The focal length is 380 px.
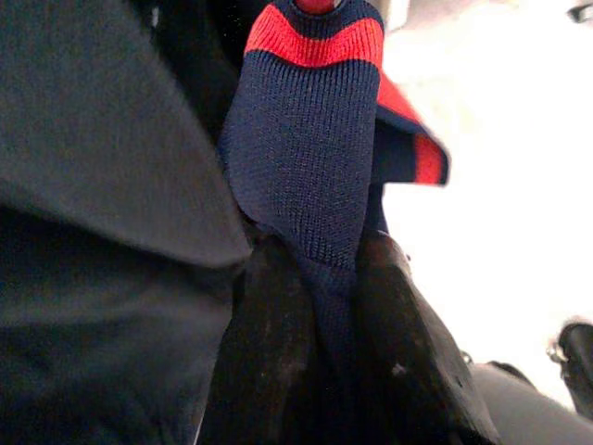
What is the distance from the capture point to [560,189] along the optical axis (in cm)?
62.3

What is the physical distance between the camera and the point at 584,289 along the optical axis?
58.2 centimetres

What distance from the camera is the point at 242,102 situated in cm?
8.0

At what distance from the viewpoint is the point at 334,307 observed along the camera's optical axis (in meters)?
0.070

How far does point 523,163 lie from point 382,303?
2.288 ft

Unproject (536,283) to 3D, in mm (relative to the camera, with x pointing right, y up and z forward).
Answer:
(381, -100, 593)

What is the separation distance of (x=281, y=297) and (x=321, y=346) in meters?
0.014

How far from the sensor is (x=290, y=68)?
74 mm

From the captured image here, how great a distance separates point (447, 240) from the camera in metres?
0.626

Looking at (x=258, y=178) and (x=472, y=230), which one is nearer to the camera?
(x=258, y=178)

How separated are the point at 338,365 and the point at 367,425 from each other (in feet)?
0.036

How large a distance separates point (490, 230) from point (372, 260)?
630mm

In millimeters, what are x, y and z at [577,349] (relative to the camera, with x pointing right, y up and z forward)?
(414, -190, 548)

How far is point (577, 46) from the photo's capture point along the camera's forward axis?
0.675 metres

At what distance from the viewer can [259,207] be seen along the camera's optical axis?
0.255 ft

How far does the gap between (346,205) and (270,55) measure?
0.034 meters

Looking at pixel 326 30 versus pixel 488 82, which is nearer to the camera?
pixel 326 30

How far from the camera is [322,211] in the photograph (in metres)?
0.072

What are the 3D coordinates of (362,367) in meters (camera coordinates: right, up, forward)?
(0.011, -0.025, 0.065)

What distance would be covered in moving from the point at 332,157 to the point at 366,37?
0.024 metres

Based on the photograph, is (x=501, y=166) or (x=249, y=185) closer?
(x=249, y=185)
